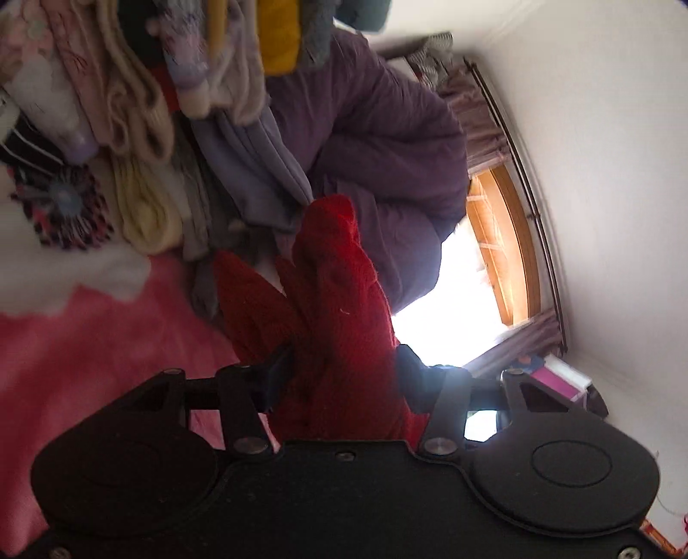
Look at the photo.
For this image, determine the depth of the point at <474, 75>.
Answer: 2.15 m
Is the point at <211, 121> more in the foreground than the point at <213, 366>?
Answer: yes
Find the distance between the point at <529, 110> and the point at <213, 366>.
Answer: 2.64 m
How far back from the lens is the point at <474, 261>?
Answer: 3.84 m
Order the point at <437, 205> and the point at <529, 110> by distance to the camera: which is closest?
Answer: the point at <437, 205>
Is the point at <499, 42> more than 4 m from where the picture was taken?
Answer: no
